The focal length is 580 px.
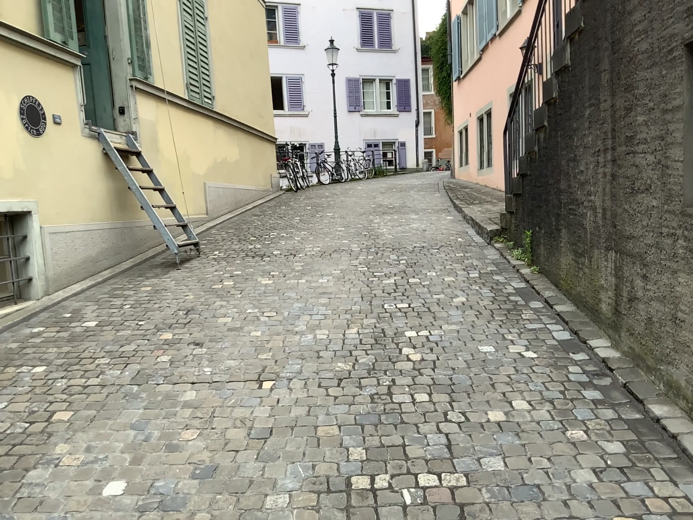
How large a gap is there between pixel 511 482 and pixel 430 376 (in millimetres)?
1008

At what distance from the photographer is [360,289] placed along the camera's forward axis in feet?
16.1

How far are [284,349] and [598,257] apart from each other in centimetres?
208

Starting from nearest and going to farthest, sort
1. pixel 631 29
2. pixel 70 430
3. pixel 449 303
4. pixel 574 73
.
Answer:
pixel 70 430 → pixel 631 29 → pixel 574 73 → pixel 449 303

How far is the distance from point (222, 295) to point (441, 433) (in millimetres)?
2749

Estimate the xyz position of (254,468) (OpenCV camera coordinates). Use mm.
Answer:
(-364, 878, 2430)

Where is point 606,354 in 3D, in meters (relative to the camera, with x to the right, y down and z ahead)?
(1.59, 0.56, 3.44)

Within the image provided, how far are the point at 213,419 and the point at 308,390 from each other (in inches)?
21.4

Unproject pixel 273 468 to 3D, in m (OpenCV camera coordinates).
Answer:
(-0.28, 0.88, 2.43)

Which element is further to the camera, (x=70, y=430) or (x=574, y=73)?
(x=574, y=73)

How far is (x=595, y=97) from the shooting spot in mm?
3605

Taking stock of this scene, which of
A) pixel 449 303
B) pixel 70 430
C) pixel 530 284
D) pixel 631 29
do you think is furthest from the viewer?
pixel 530 284

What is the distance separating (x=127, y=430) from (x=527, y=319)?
274 cm

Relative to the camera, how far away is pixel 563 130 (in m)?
4.24

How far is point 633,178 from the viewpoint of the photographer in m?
3.12

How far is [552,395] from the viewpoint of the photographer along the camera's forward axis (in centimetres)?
300

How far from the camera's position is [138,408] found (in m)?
2.98

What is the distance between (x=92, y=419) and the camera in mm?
2875

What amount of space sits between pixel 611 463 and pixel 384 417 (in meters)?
1.01

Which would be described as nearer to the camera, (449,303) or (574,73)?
(574,73)

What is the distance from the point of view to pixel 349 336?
12.8 feet

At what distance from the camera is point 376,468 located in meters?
2.41
